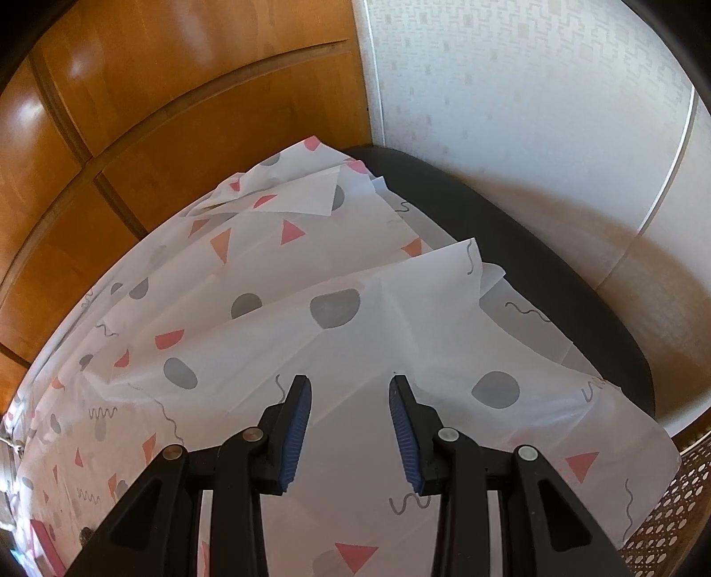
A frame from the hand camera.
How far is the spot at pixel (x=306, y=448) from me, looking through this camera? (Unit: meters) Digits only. 0.169
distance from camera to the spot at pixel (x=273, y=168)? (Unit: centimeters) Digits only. 25.6
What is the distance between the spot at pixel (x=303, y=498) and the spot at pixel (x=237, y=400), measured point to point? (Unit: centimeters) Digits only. 8.8
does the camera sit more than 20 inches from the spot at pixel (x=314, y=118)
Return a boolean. false
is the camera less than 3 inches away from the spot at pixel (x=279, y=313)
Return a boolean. false
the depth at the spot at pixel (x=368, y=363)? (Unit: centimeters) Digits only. 17.8
